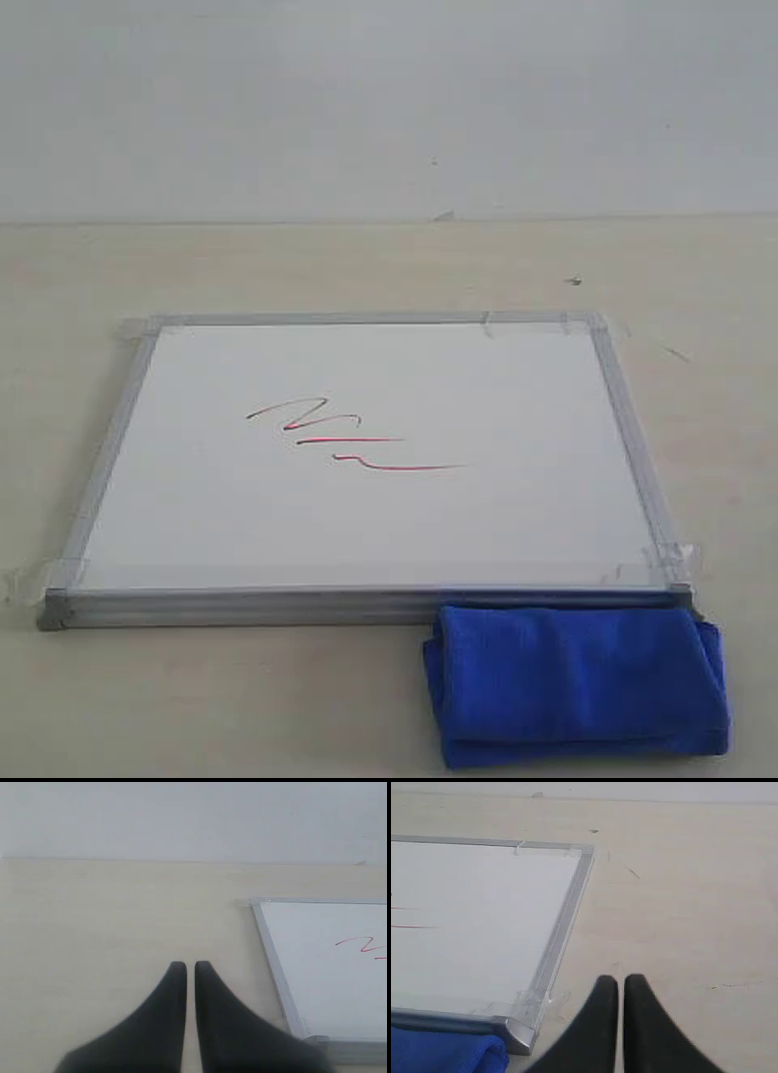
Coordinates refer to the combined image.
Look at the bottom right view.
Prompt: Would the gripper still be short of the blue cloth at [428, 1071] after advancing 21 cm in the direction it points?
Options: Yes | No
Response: No

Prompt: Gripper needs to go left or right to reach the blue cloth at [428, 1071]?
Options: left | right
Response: left

